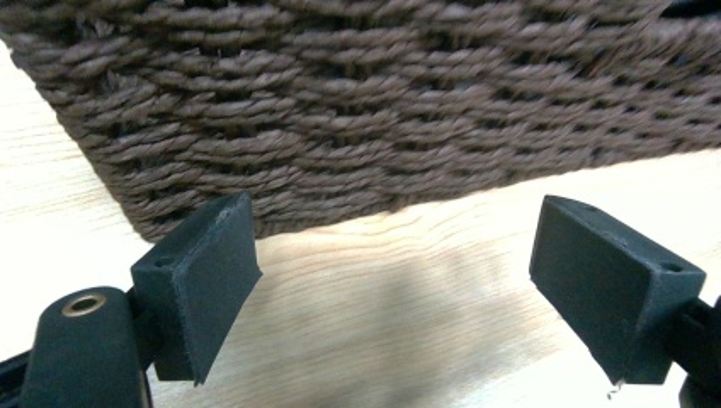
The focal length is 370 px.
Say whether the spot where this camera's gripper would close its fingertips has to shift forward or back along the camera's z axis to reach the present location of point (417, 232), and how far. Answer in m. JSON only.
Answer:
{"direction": "forward", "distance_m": 0.035}

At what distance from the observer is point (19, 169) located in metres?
0.135

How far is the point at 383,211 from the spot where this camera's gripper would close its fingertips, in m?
0.037

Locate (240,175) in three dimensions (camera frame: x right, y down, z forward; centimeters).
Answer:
(-3.8, -0.9, 11.8)

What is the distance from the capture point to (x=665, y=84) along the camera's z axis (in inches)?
5.52

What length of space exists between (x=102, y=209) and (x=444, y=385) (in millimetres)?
136

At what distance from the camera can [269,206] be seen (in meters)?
0.130

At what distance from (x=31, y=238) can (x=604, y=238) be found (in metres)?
0.169

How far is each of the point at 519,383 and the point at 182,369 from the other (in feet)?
0.375

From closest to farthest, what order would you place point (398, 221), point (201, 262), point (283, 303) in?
point (201, 262)
point (283, 303)
point (398, 221)

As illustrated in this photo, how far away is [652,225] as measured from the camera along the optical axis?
165 mm

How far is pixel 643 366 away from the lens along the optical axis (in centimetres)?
7.1

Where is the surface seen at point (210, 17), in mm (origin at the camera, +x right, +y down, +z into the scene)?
(-32, -40, 78)

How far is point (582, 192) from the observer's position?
17.1cm

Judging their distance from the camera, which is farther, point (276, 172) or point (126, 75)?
point (276, 172)

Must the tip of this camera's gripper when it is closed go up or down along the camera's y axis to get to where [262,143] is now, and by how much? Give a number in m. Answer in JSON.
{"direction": "up", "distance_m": 0.025}

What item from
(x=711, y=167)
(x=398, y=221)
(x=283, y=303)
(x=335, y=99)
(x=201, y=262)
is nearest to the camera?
(x=201, y=262)

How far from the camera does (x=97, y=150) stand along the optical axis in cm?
9.8

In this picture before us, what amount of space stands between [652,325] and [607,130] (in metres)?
0.109

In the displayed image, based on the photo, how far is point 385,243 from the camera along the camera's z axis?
14.6 cm

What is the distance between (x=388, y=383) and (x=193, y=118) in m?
0.103

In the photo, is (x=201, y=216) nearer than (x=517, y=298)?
Yes

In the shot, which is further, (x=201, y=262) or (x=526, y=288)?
(x=526, y=288)

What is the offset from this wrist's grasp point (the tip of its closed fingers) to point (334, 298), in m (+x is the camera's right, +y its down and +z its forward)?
(-0.019, 0.026, 0.019)

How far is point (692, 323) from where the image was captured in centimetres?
6.4

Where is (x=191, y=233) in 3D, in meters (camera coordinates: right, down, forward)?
(-0.035, 0.006, 0.076)

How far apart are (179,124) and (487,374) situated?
5.07 inches
